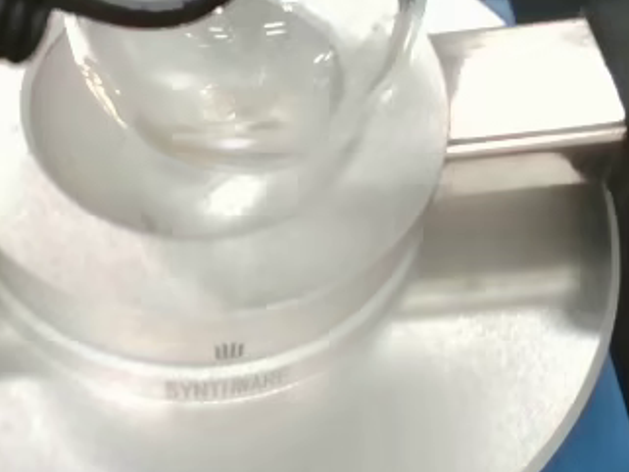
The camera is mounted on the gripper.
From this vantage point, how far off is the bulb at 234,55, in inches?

The distance from the camera to the bulb at 234,55 is 7.1 inches.

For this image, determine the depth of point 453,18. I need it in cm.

The estimated depth of point 453,18 from the camera is 24.2 centimetres.

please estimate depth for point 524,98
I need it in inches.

Point 524,98 has a depth from the camera of 7.9 inches.

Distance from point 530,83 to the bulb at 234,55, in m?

Measured in 3D, the distance from the bulb at 234,55 to point 530,83 is 0.052 metres.

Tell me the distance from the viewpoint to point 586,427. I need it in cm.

Looking through the camera, point 586,427 is about 23.0 centimetres away.

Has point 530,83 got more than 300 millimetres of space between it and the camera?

No

